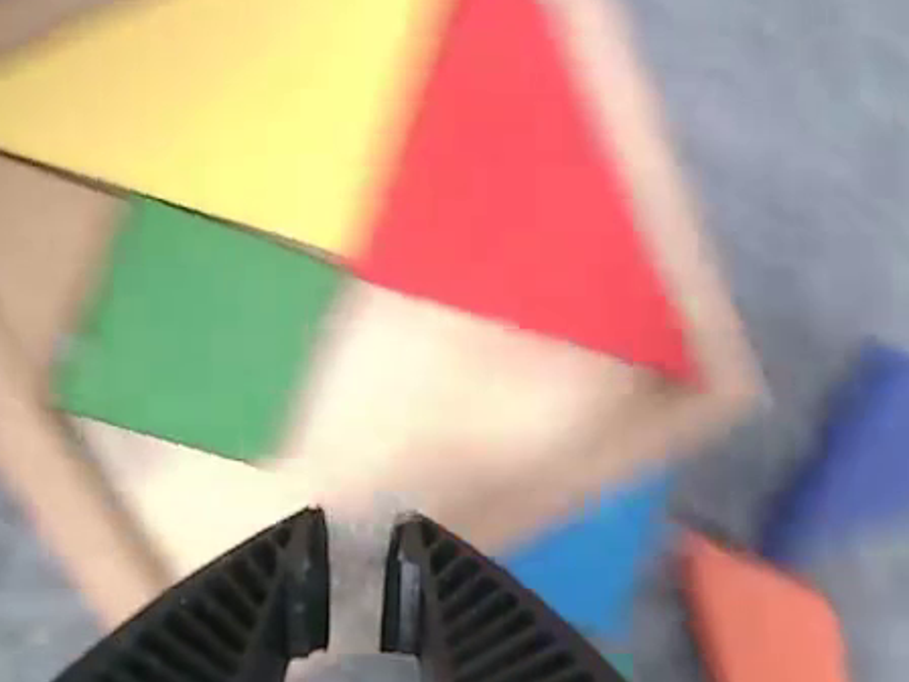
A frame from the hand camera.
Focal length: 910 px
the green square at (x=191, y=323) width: 1.4 in
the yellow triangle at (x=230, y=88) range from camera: 5.6 in
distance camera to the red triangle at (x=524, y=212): 6.1 in
